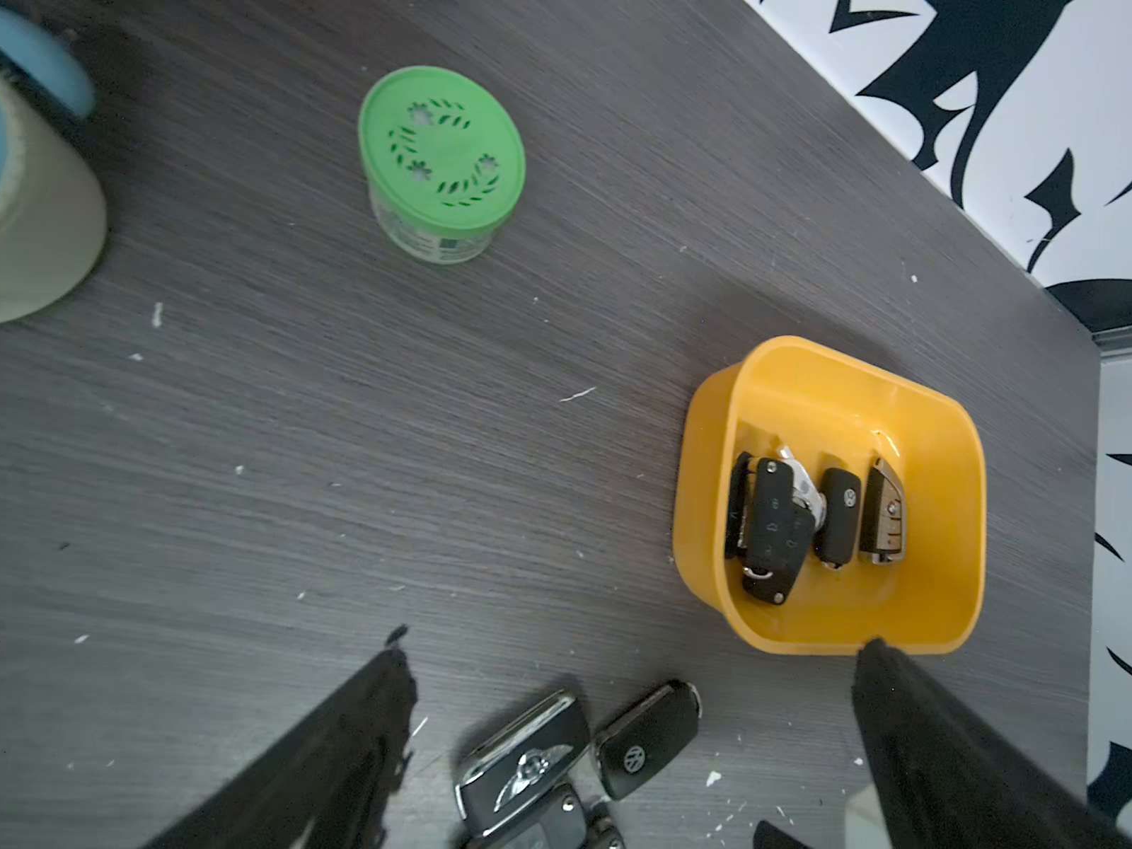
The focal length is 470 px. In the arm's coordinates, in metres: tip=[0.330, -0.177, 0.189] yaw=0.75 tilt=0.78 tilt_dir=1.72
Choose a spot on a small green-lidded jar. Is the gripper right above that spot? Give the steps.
Small green-lidded jar: pixel (441, 143)
Going straight down, the gripper lands at: (466, 562)
Error right in the picture ≈ -0.030 m
Error up in the picture ≈ 0.177 m
Picture right, in the arm's axes = (cos(yaw), sin(yaw)) = (cos(0.75), sin(0.75)) = (0.732, 0.682)
Picture up, in the arm's axes = (-sin(yaw), cos(yaw)) = (-0.682, 0.732)
Move = error right × picture right + error up × picture up = -0.030 × (0.732, 0.682) + 0.177 × (-0.682, 0.732) = (-0.143, 0.109) m
New position = tip + move = (0.330, -0.177) + (-0.143, 0.109) = (0.187, -0.068) m
Length of the move = √((-0.143)² + 0.109²) = 0.180 m
Lined up (within 0.02 m)? 0.180 ≥ 0.02, so no
